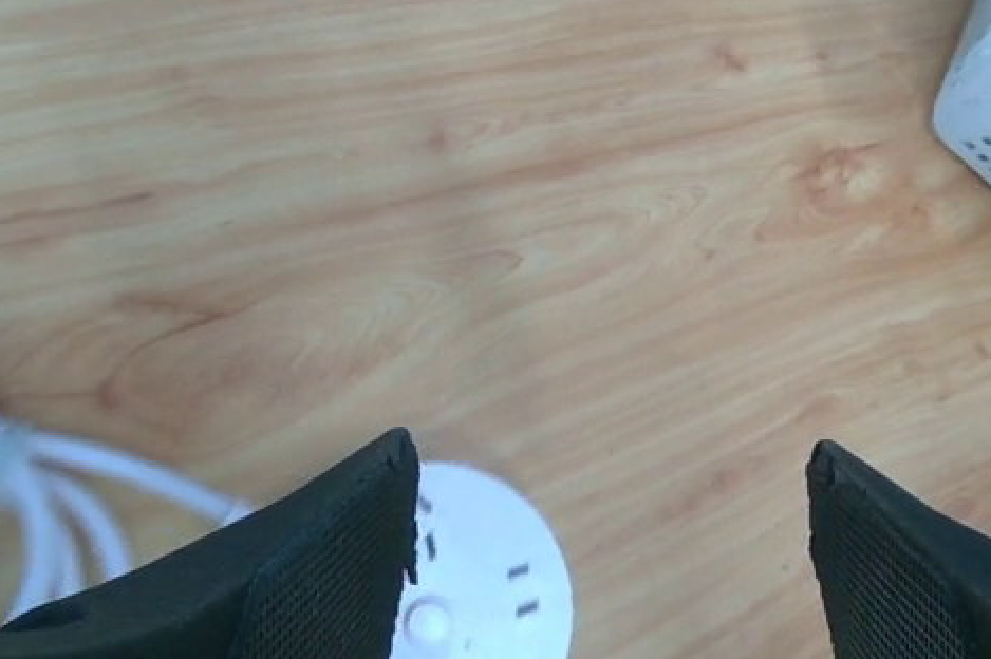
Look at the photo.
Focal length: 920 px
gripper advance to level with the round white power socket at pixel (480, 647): 1.1 in.
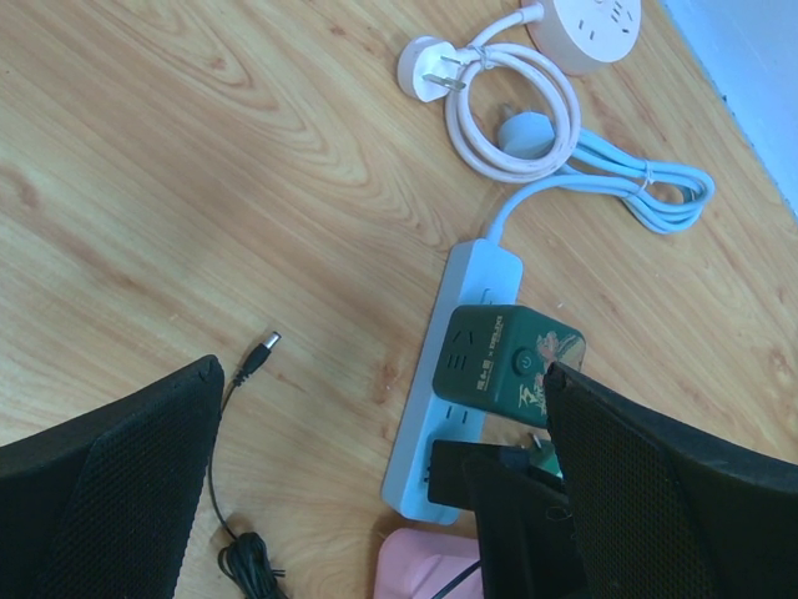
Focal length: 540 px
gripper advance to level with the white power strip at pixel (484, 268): 6.1 in.
